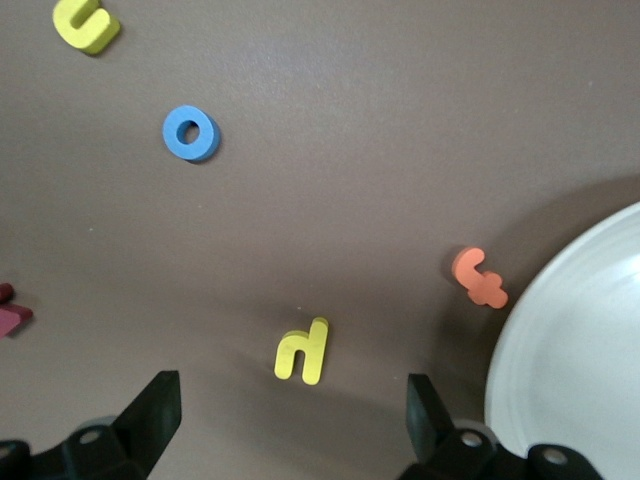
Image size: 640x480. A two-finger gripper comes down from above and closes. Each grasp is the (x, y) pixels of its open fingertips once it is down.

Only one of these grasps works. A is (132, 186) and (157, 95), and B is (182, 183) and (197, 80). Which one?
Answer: B

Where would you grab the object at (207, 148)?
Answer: [[181, 180], [209, 87]]

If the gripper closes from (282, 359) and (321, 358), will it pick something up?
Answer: No

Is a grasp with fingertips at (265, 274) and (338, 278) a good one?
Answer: No

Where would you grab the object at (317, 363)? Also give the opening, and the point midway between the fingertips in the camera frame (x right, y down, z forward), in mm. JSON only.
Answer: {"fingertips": [[258, 341], [347, 351]], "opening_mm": 46, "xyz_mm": [-10, 54, 197]}

